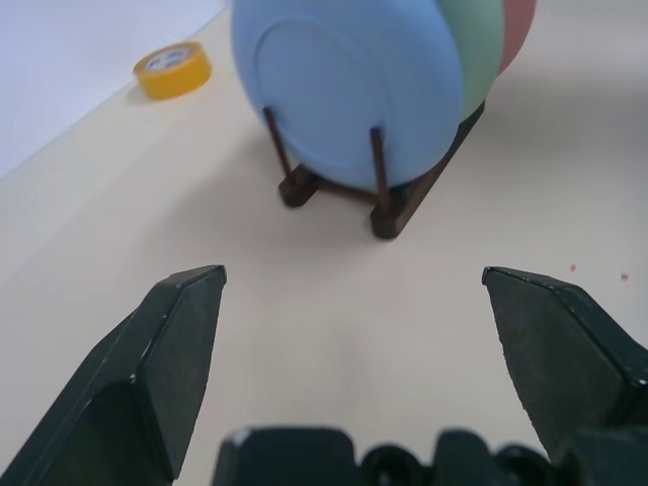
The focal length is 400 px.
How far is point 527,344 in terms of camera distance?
3.34 inches

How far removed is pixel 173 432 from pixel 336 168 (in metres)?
0.255

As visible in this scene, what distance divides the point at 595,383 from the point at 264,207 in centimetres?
31.6

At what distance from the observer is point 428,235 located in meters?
0.299

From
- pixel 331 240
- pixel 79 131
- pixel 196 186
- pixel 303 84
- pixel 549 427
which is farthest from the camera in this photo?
pixel 79 131

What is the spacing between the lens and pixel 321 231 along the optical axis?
32.5 cm

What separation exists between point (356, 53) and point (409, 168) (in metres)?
0.086

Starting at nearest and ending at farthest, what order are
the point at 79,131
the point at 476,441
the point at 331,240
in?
the point at 476,441 < the point at 331,240 < the point at 79,131

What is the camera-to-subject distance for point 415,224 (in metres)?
0.309

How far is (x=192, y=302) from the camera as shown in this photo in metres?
0.081

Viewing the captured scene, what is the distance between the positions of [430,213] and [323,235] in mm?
86

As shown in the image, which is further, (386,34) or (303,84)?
(303,84)

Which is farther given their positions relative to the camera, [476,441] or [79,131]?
[79,131]

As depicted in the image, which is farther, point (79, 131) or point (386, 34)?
point (79, 131)

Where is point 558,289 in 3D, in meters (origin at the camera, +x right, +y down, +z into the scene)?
(0.046, 0.008, 0.077)

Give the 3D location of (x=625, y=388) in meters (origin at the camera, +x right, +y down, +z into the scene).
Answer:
(0.046, 0.022, 0.060)

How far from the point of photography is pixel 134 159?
46.6 centimetres

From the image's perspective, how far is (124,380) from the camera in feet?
0.192

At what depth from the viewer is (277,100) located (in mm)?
286

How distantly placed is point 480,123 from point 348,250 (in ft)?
0.616

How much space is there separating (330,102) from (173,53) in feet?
1.437

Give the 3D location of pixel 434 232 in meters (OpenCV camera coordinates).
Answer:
(0.083, -0.011, 0.300)

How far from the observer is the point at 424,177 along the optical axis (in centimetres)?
31.4
